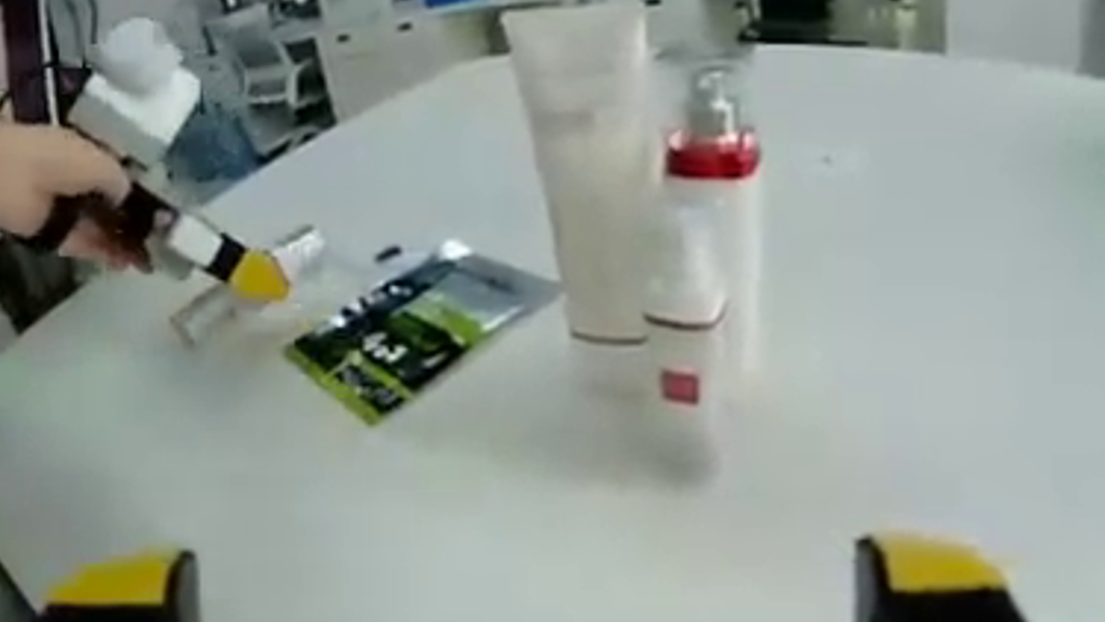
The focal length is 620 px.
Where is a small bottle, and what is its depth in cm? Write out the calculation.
Pixel: (685, 311)
Edge pixels: (646, 343), (723, 343)
Apparent size = 723 - 646 = 77 px
Actual size ~ 2.8 cm
Depth = focal length * actual size / apparent size = 620 * 2.8 / 77 = 22.5 cm
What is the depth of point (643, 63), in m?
0.229
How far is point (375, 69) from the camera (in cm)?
286.6
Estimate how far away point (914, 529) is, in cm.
19.9
